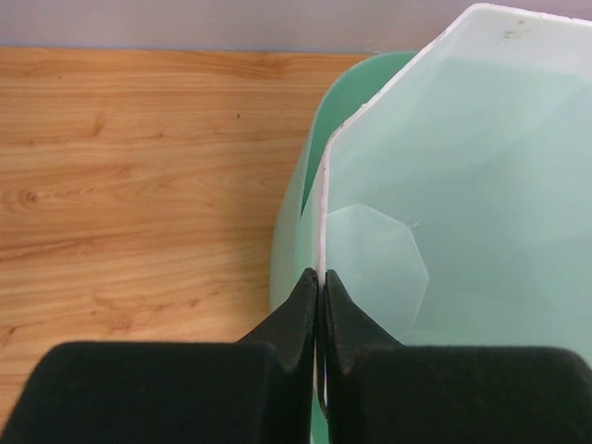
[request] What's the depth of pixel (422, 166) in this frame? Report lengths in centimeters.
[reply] 25.5 cm
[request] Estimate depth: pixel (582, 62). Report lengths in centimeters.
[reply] 17.9 cm
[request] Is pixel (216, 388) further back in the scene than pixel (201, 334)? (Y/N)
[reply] N
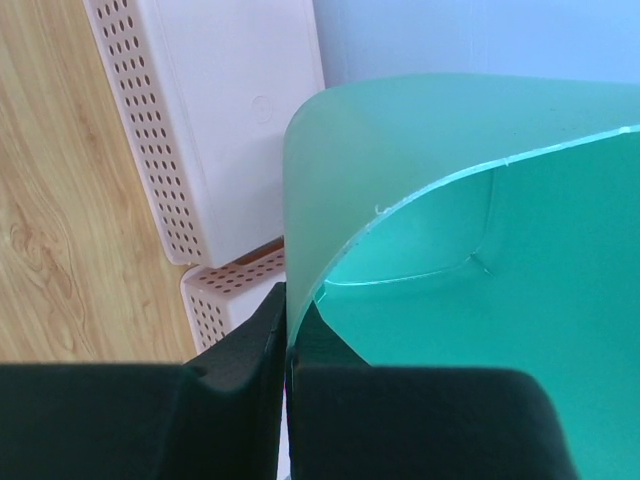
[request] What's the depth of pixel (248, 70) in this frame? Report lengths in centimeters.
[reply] 39.6 cm
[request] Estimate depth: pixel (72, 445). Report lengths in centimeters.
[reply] 3.0 cm
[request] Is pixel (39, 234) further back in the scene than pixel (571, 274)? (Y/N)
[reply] Y
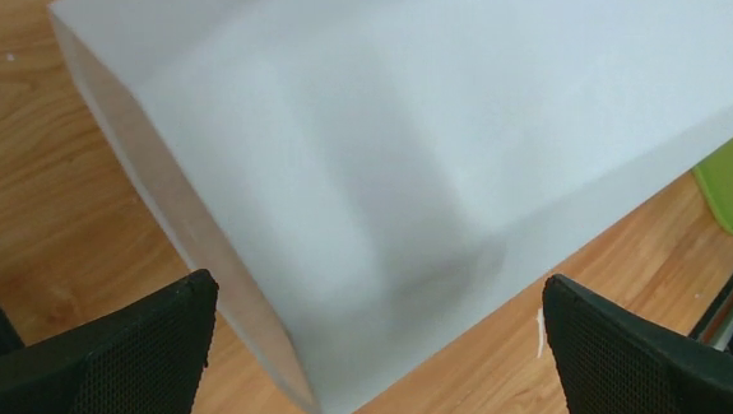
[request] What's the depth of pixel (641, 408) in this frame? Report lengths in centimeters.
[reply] 9.2 cm
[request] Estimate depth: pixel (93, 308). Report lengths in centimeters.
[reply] 24.4 cm
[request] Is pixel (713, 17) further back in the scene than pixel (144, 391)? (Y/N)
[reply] Y
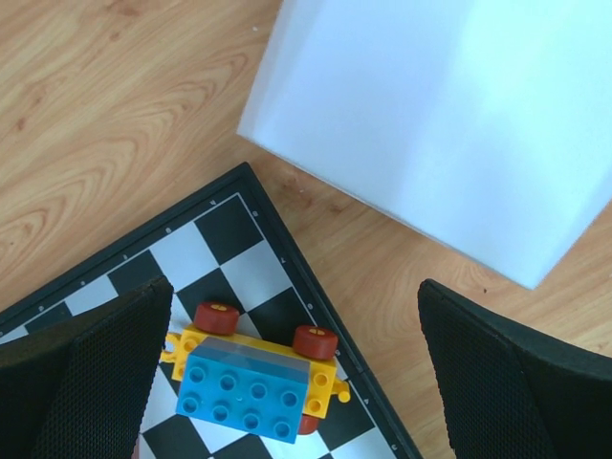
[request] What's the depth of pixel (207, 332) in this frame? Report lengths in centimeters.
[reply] 24.9 cm
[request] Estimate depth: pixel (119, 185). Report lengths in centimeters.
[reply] 29.6 cm
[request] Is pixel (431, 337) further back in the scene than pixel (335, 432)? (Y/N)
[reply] N
